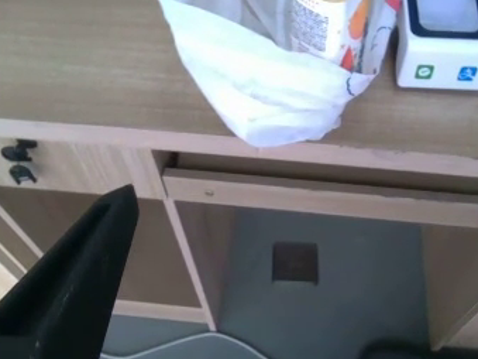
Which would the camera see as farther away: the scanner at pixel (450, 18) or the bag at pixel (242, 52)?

The scanner

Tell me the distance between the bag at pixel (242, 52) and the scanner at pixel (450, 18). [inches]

9.0 inches

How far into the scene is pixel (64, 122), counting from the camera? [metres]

0.485 metres

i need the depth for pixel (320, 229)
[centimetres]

119.5 centimetres

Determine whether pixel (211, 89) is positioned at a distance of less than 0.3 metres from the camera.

No

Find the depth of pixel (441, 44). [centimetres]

46.0 centimetres

